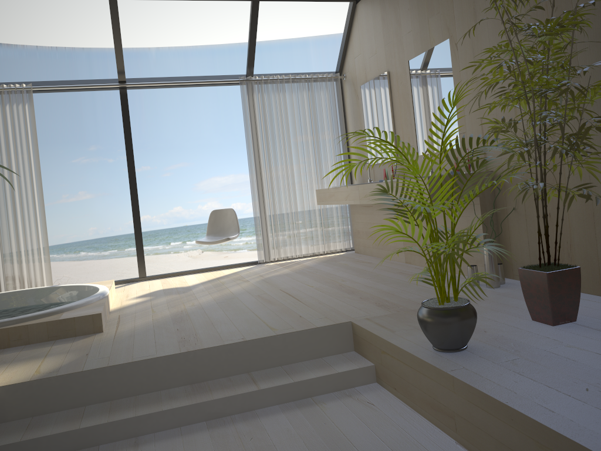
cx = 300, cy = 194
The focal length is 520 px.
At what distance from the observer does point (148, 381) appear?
2636 millimetres

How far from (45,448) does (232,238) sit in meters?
3.00

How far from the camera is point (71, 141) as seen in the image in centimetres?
1465

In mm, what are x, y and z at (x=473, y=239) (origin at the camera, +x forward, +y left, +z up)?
(2311, -772, -203)

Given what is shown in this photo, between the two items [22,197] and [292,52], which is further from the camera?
[292,52]

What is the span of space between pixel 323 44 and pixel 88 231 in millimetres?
8901

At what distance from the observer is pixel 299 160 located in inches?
232

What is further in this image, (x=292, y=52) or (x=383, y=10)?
(x=292, y=52)

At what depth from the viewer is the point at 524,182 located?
2483mm

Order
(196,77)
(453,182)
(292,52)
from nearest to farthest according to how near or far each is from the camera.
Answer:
(453,182), (196,77), (292,52)

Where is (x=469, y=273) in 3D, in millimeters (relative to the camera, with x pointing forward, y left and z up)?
(3569, -1163, -543)

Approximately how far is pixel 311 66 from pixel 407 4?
11.7 metres

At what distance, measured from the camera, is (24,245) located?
5.11 metres

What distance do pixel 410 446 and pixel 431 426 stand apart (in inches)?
7.6

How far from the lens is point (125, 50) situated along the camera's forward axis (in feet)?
50.3

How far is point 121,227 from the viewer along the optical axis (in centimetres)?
1513

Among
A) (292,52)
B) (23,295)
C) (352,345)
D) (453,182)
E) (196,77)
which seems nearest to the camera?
(453,182)

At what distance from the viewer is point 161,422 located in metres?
2.39

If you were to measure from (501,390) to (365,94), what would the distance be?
4136mm

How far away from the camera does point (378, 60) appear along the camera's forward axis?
5263mm

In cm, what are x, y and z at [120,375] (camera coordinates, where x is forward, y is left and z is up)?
(260, 90, -91)

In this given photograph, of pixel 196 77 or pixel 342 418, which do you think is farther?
pixel 196 77

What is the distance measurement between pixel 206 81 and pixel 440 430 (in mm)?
4416
